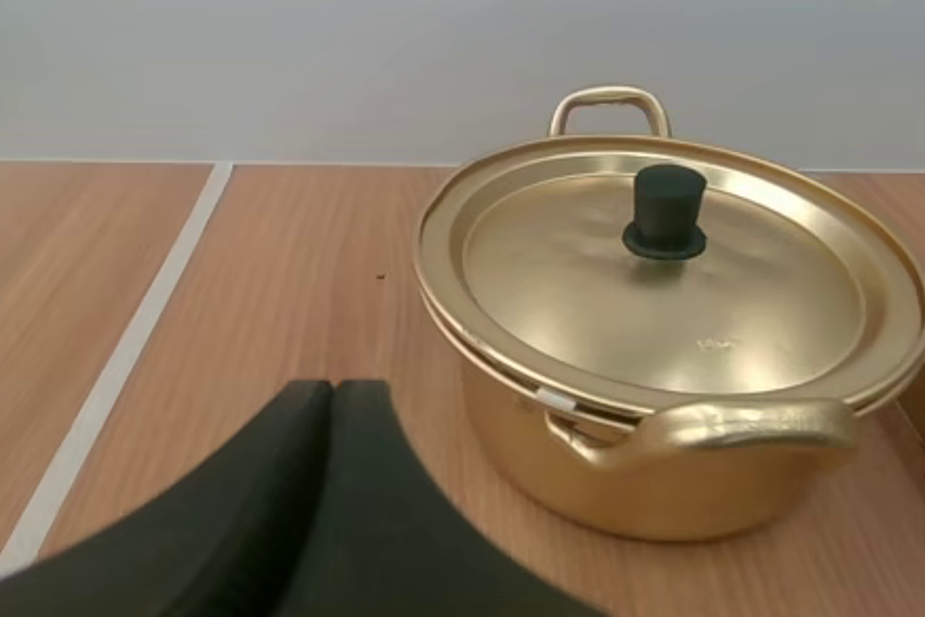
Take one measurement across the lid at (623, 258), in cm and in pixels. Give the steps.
True size ≈ 16.8 cm
Opposite edges: (458, 172), (883, 394)
Size in pixels = √((883 - 458)² + (394 - 172)²) = 479 px
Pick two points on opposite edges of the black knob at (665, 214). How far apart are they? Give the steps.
True size ≈ 3.1 cm
Opposite edges: (665, 165), (665, 258)
Size in pixels = 258 - 165 = 93 px
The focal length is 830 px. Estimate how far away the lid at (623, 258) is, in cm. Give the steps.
Distance = focal length · true size / size in pixels = 830 · 16.8 / 479 = 29.1 cm
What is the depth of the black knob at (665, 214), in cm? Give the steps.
Distance = focal length · true size / size in pixels = 830 · 3.1 / 93 = 27.7 cm
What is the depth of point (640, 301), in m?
0.257
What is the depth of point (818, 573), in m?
0.257
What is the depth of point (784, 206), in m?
0.318
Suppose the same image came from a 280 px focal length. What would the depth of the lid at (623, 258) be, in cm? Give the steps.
Distance = focal length · true size / size in pixels = 280 · 16.8 / 479 = 9.8 cm
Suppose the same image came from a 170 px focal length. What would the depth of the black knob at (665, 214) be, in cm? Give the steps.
Distance = focal length · true size / size in pixels = 170 · 3.1 / 93 = 5.7 cm
